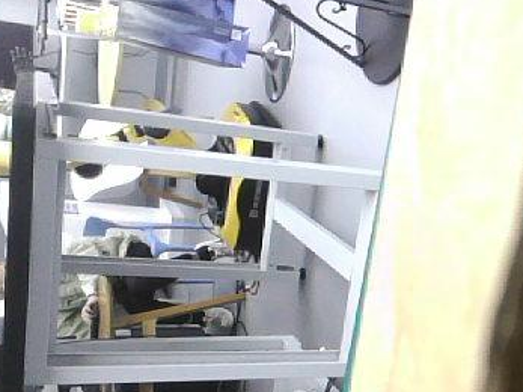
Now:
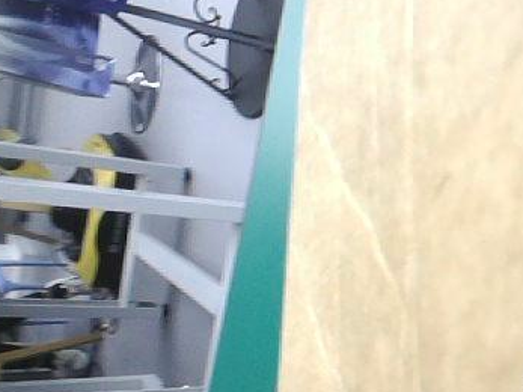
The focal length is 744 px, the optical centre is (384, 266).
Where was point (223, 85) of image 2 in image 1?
[354, 51]
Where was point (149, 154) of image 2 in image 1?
[284, 122]
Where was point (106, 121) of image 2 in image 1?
[243, 90]
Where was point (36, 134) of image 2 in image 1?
[181, 104]
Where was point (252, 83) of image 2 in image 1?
[382, 49]
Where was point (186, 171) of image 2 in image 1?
[319, 138]
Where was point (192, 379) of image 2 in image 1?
[328, 342]
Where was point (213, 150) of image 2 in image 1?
[345, 113]
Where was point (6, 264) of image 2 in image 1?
[159, 227]
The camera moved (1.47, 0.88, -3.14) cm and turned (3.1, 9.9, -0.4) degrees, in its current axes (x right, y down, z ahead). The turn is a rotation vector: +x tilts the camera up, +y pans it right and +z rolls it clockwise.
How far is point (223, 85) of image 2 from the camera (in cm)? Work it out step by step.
In image 1: (354, 51)
Lens distortion: small
Without the rotation = (354, 51) rotated by (-3.1, -9.9, 0.4) degrees = (226, 89)
Parallax in y = 89 - 85 = 4 px, too small to triangulate
Depth: about 361.5 cm
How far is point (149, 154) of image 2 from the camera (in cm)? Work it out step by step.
In image 1: (284, 122)
Lens distortion: small
Without the rotation = (284, 122) rotated by (-3.1, -9.9, 0.4) degrees = (151, 158)
Parallax in y = 158 - 154 = 4 px, too small to triangulate
Depth: about 445.7 cm
